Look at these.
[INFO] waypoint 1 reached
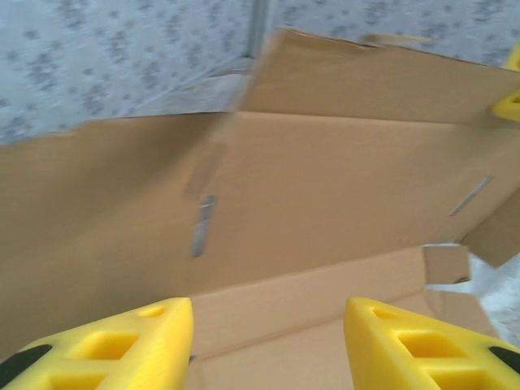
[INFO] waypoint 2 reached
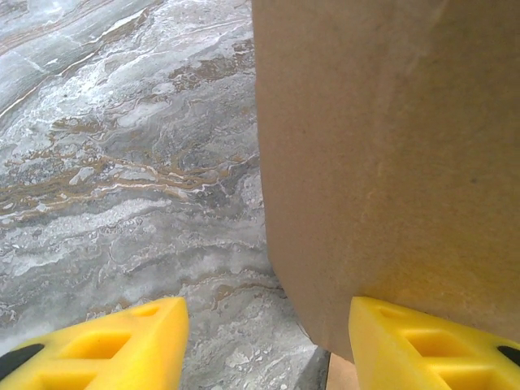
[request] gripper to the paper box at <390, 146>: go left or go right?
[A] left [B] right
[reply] B
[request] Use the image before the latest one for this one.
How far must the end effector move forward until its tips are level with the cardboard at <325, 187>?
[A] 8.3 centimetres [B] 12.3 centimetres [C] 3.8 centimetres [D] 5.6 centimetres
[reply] B
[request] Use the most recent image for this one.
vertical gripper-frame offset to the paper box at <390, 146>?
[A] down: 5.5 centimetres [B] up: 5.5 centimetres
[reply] B
